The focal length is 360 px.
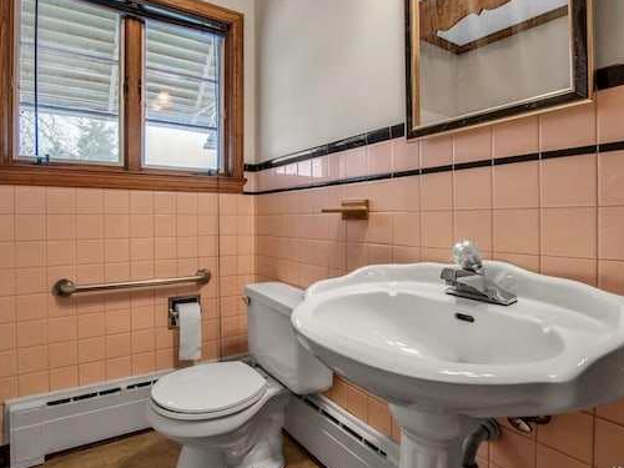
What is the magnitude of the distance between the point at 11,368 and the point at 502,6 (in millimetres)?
2099

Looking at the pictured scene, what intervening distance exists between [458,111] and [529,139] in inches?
8.3

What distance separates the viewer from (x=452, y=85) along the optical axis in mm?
1039

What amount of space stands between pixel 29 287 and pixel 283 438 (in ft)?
4.19

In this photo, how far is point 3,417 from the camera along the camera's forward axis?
4.53ft

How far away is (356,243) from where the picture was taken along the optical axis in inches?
53.0

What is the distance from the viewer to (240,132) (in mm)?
1944

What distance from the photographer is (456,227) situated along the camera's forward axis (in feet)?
3.39

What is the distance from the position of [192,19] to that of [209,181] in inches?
33.8

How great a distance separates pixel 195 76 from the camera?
1.88 m

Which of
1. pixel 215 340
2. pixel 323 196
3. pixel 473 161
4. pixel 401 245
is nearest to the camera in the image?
pixel 473 161

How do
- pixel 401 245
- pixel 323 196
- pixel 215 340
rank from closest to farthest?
1. pixel 401 245
2. pixel 323 196
3. pixel 215 340

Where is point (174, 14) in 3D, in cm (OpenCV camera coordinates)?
(-71, -113, 175)

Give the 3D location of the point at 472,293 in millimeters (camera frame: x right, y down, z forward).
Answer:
(374, 139, 876)

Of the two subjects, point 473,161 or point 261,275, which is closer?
point 473,161

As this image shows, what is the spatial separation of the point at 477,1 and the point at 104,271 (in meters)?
1.72

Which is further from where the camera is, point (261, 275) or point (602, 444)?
point (261, 275)

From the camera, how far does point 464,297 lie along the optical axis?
34.8 inches

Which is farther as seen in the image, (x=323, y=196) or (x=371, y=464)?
(x=323, y=196)

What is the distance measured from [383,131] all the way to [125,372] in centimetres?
156

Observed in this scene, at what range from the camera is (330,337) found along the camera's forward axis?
0.63 m

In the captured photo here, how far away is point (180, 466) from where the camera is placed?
1252mm

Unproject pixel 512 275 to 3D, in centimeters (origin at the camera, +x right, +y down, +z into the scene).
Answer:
(47, 10, 88)
